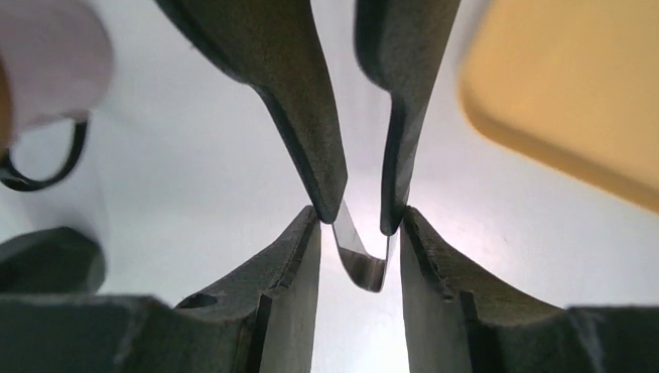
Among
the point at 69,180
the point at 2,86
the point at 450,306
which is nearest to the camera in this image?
the point at 450,306

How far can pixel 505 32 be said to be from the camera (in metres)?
0.227

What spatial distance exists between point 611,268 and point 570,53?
0.141 m

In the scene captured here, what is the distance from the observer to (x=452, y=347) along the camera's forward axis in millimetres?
61

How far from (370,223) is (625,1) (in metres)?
0.192

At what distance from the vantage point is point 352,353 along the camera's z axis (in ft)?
1.149

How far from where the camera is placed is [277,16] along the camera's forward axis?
79 mm

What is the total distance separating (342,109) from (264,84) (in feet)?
0.630

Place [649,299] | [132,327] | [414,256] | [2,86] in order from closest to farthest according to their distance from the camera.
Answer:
1. [132,327]
2. [414,256]
3. [2,86]
4. [649,299]

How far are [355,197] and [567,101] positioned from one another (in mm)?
142

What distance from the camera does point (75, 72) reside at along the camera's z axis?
0.899 feet

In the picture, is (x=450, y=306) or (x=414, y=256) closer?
(x=450, y=306)

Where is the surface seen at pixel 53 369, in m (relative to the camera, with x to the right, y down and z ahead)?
(-0.020, 0.013, 0.033)

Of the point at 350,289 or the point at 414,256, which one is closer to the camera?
the point at 414,256

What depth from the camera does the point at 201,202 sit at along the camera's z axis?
330 millimetres

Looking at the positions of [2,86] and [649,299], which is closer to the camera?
[2,86]

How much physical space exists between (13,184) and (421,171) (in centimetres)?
24.5

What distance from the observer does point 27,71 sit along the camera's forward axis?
0.239 metres

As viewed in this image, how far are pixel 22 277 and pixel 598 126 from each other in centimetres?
37.7

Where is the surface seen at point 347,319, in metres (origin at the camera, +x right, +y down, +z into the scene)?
(0.014, 0.101, 0.338)

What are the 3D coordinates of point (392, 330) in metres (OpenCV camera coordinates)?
(0.048, 0.108, 0.331)

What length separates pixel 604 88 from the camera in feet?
0.739

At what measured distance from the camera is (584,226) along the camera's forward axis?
260mm
